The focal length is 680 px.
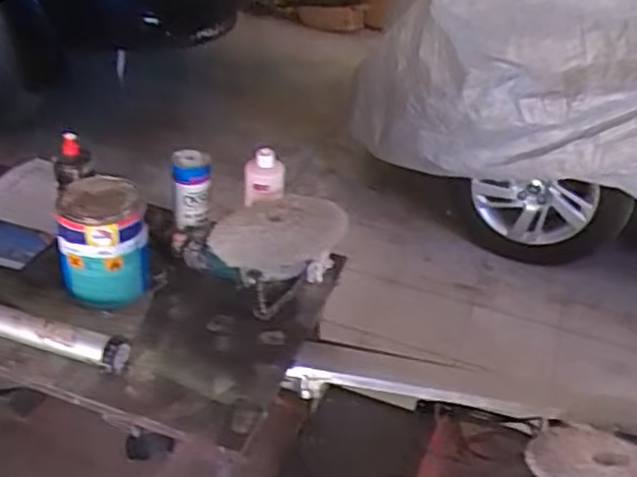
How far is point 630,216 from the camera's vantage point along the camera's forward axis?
2579 mm

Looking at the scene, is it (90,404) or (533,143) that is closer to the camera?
(90,404)

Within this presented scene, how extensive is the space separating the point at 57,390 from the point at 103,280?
0.23 meters

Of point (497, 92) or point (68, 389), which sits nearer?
point (68, 389)

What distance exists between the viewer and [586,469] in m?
1.10

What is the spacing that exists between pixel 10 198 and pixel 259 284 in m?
0.76

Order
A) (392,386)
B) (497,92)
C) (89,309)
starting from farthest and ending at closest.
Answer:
(497,92) > (392,386) > (89,309)

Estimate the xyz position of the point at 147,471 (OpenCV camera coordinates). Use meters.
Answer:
(-0.412, 0.563, 1.633)

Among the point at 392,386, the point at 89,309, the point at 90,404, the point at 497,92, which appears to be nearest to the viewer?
the point at 90,404

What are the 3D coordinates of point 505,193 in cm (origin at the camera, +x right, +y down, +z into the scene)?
(75.7, -18.3, 274.0)

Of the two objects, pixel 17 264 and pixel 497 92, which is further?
pixel 497 92

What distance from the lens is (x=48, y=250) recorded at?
1.48 m

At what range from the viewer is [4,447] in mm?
1685

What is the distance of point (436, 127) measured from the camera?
245.2 centimetres

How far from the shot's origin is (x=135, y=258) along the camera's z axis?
1.37 metres

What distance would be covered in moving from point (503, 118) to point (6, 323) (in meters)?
1.75

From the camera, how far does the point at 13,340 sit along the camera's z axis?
49.60 inches

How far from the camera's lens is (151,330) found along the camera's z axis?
1331 millimetres

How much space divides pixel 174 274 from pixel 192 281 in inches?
1.68

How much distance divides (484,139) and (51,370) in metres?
1.67

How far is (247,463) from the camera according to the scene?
1.67 m

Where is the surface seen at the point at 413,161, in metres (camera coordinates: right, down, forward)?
(0.390, -0.315, 2.783)

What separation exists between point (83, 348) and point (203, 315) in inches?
10.62
